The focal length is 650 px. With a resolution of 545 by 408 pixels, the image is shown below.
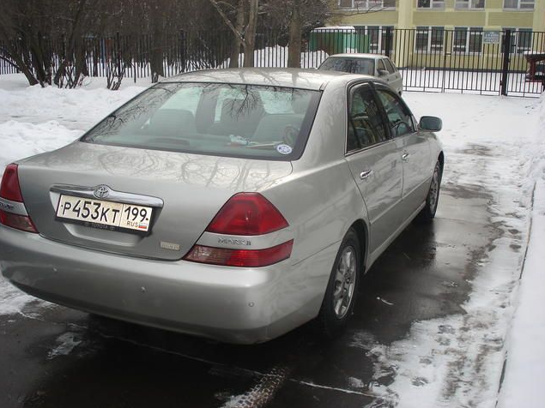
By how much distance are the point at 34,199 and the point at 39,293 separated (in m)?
0.51

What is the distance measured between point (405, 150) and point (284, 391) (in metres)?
2.58

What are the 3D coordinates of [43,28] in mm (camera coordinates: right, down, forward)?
(-6021, -4611, 17199)

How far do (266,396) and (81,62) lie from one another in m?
16.2

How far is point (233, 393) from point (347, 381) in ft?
2.08

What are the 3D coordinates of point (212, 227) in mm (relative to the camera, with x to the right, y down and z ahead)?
(-285, 112, 3105)

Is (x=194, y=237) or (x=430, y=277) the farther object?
(x=430, y=277)

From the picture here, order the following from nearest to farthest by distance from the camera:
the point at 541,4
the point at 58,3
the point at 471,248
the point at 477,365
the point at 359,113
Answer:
the point at 477,365 → the point at 359,113 → the point at 471,248 → the point at 58,3 → the point at 541,4

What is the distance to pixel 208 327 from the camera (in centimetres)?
314

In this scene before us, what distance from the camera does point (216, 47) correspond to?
24.2m

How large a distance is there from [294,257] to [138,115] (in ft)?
5.43

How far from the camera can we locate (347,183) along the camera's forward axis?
3.95 m

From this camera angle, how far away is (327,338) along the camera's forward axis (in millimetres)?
3936

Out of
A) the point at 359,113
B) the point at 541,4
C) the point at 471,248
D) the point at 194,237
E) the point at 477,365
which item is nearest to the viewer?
the point at 194,237

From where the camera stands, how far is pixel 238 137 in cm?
387

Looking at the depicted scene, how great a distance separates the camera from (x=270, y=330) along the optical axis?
10.6 feet

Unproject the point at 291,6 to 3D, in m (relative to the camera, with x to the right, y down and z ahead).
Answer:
(0.70, -7.33, 24.25)

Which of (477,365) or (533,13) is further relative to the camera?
(533,13)

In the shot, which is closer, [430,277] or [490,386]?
[490,386]

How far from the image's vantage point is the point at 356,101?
458cm

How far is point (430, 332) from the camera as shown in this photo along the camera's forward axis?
13.8 ft

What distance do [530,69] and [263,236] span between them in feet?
86.7

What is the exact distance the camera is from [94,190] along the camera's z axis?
3.28 metres
